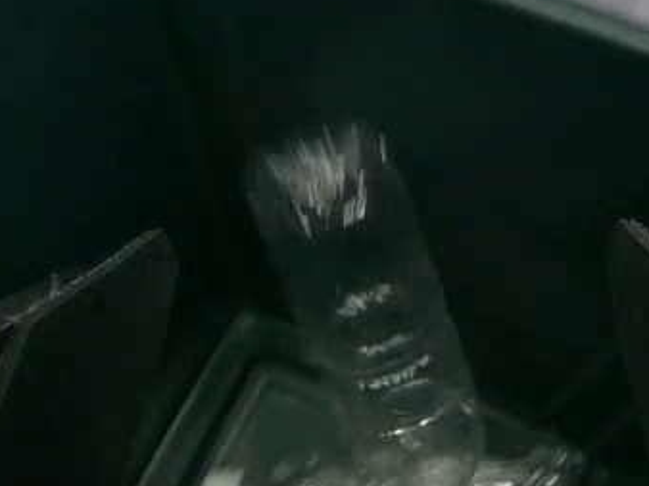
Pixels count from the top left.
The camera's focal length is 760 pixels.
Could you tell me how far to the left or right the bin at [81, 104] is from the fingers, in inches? left by 4.5
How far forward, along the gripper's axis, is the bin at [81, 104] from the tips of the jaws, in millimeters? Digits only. 106
